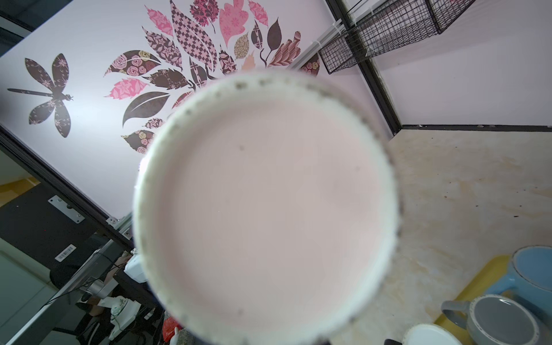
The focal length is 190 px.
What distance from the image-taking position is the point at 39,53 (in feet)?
1.721

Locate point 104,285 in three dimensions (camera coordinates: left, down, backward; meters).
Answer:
(0.587, 0.411, -0.694)

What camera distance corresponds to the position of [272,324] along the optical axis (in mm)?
60

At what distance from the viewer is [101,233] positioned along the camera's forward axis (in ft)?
2.399

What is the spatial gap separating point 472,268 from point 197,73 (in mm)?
798

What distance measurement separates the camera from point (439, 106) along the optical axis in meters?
0.638

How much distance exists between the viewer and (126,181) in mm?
626

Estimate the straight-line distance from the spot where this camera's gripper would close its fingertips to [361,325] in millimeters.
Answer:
439

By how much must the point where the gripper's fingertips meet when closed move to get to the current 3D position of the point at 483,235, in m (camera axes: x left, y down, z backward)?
(-0.416, 0.079, -0.278)

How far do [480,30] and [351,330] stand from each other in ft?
2.301

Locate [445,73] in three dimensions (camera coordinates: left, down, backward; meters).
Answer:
(-0.524, -0.248, -0.568)

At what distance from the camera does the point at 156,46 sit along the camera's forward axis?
1.928 feet

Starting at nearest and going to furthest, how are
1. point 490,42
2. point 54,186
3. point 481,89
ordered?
point 490,42, point 481,89, point 54,186

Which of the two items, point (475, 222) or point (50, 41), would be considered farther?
point (50, 41)

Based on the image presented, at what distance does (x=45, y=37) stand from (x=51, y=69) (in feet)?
0.253

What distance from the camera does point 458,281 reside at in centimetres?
34.7

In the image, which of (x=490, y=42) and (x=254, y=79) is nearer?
(x=254, y=79)

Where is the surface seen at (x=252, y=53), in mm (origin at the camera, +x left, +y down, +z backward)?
(51, -350, -657)

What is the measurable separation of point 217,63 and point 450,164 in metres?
0.740

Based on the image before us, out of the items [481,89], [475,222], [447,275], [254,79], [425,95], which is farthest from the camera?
[425,95]

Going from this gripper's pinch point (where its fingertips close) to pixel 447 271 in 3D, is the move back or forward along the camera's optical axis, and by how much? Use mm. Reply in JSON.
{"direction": "forward", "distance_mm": 273}

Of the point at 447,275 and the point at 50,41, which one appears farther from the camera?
the point at 50,41

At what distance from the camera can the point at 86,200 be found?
1.965 ft

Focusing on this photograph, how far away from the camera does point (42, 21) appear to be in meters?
0.515

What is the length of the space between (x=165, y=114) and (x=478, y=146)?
90.1 centimetres

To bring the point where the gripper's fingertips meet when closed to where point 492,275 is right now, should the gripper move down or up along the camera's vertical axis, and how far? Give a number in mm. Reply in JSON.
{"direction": "down", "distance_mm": 126}

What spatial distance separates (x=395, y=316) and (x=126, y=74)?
87.6 cm
